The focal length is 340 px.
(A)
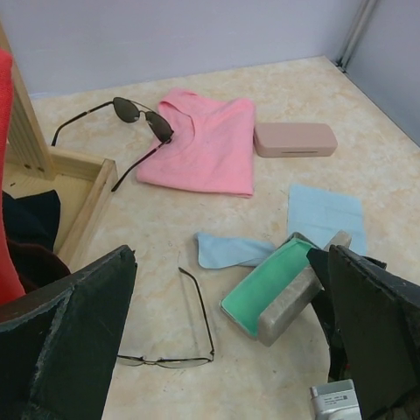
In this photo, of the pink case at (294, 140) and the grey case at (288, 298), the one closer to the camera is the grey case.
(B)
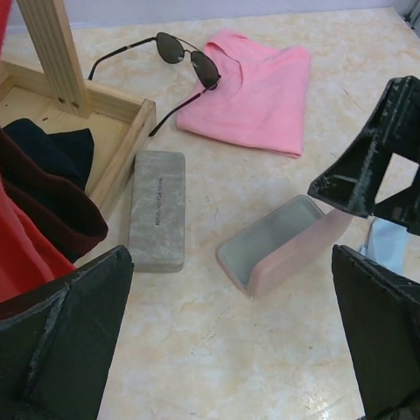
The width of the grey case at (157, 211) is 6.5 cm.
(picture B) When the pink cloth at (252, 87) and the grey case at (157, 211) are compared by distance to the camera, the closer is the grey case.
